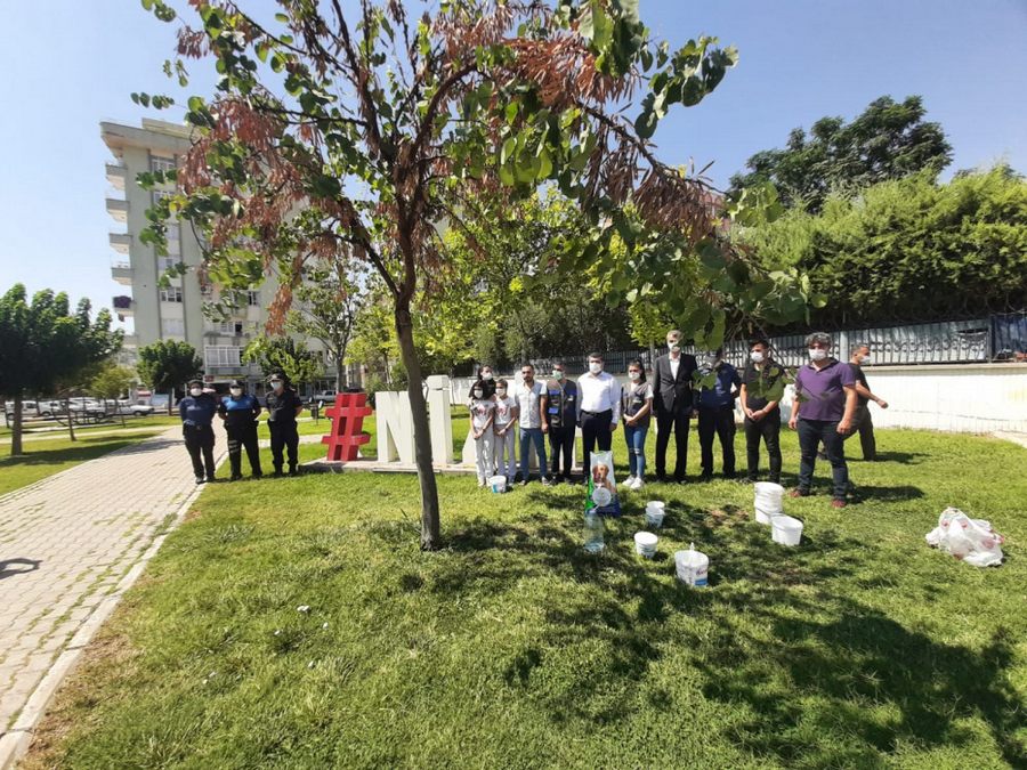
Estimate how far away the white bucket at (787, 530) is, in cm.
438.3
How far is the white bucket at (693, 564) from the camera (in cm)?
368.6
